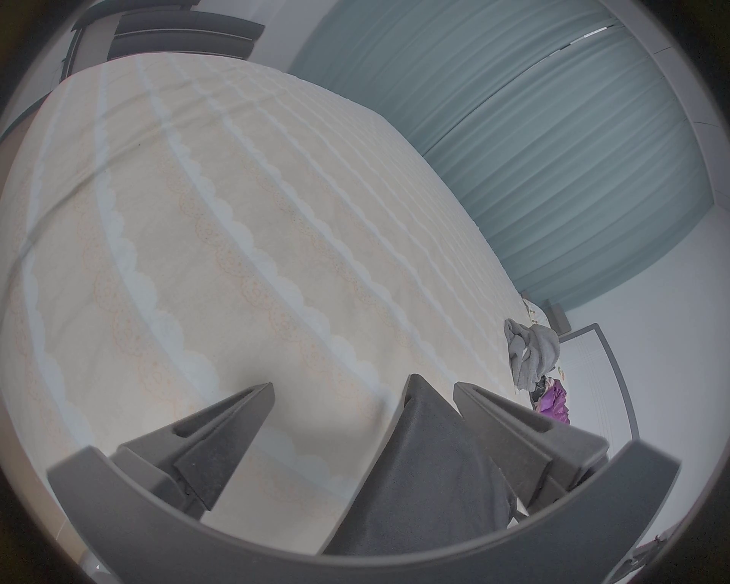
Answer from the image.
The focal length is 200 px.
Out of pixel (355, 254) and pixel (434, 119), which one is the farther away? pixel (434, 119)
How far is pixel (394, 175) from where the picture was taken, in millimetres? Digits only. 410
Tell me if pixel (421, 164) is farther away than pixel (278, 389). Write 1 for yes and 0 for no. 1
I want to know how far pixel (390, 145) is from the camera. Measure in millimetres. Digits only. 583
